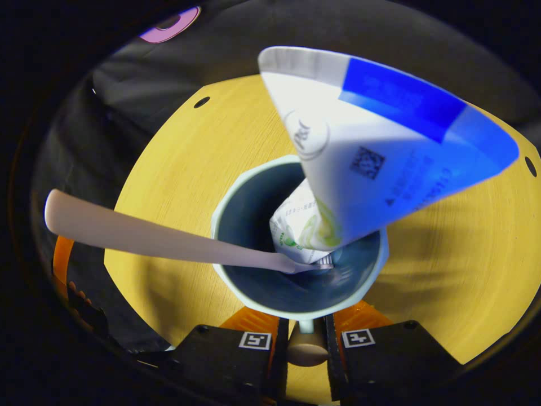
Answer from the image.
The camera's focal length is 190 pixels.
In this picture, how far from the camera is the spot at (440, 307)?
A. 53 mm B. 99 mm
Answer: B
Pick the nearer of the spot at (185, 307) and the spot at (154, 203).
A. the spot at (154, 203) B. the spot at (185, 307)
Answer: B
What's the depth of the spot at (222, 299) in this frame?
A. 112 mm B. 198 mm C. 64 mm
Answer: B
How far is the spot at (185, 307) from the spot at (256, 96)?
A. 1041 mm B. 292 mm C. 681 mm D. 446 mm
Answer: D
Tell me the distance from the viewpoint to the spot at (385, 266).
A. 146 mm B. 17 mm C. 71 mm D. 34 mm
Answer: A
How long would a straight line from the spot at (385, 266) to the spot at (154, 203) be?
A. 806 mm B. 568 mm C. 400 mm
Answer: C
